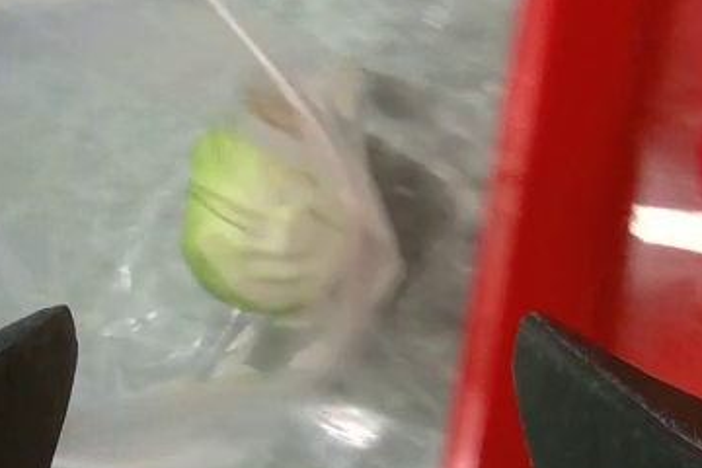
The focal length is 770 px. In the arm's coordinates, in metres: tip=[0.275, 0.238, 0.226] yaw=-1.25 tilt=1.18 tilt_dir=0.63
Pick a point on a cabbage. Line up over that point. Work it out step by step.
Cabbage: pixel (264, 229)
Spot straight below the gripper: (612, 365)
Error right in the picture ~ -0.118 m
Error up in the picture ~ 0.058 m
Picture right, in the arm's axes = (cos(yaw), sin(yaw)) = (cos(-1.25), sin(-1.25)) = (0.315, -0.949)
Picture up, in the arm's axes = (-sin(yaw), cos(yaw)) = (0.949, 0.315)
Move = error right * picture right + error up * picture up = -0.118 * (0.315, -0.949) + 0.058 * (0.949, 0.315) = (0.018, 0.130) m
Goal = tip + move = (0.275, 0.238) + (0.018, 0.130) = (0.293, 0.368) m
Distance to move = sqrt(0.018**2 + 0.130**2) = 0.131 m
Lined up before moving (within 0.02 m)? 0.131 >= 0.02, so no
